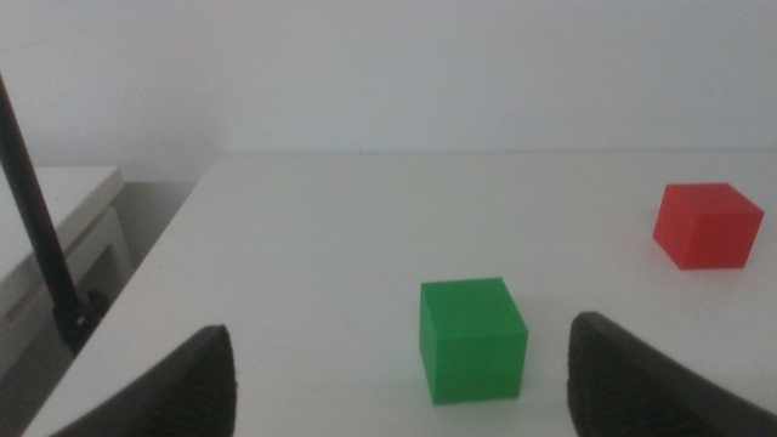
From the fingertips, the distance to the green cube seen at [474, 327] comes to 18.4 cm.
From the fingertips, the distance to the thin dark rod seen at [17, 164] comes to 38.5 cm.
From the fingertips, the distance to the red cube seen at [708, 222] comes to 36.7 cm.
